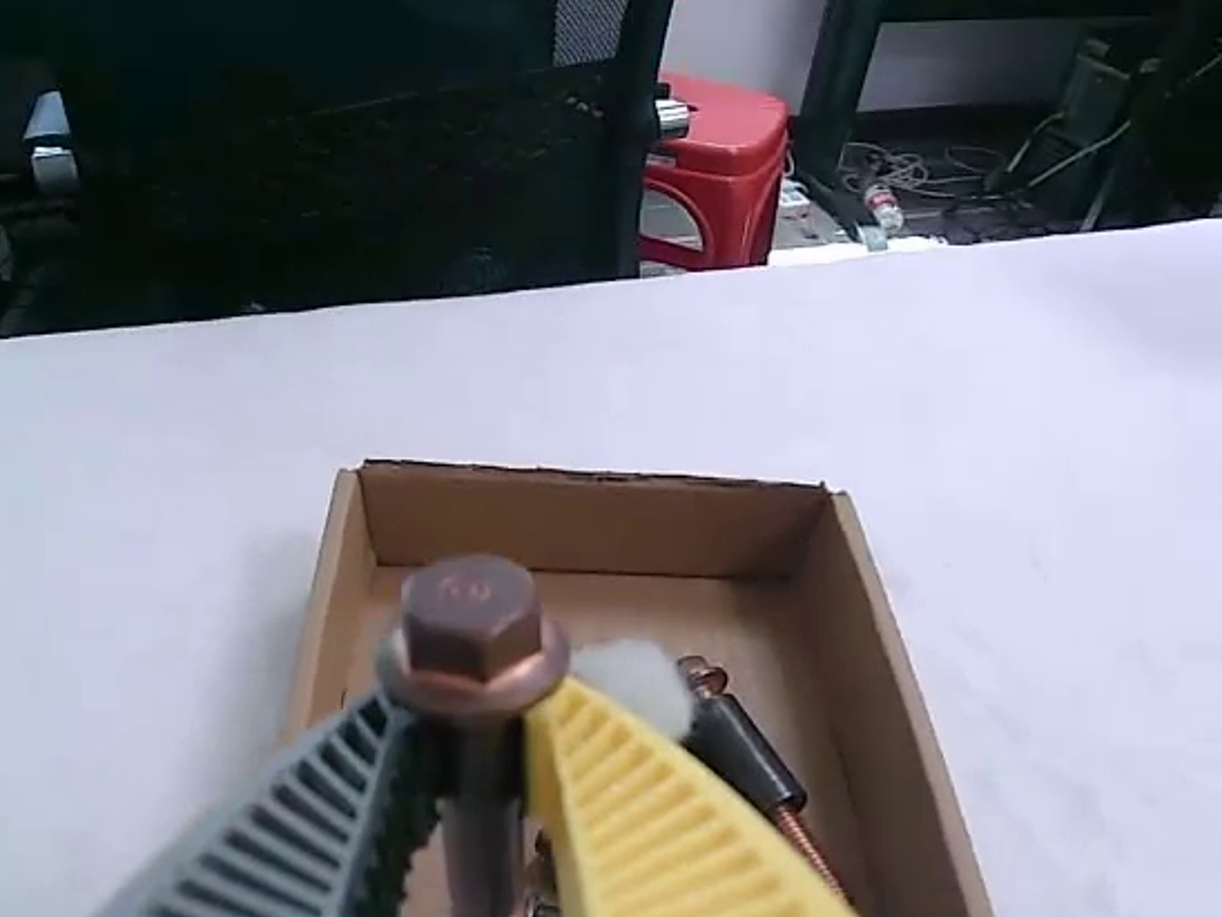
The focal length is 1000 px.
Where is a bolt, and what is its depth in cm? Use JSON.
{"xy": [469, 632], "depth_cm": 11.5}
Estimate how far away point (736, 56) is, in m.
2.135
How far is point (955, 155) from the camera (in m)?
2.249
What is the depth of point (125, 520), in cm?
38.2
